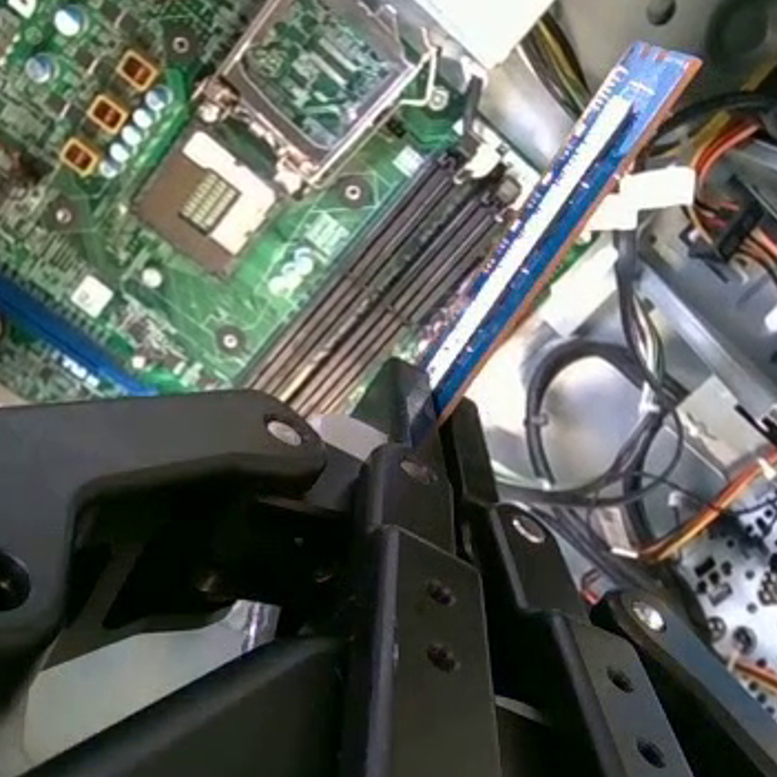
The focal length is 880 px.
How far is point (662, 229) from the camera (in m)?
0.318
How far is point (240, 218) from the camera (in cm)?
31.6
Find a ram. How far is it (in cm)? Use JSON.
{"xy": [550, 218], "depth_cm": 14.7}
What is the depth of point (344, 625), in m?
0.092
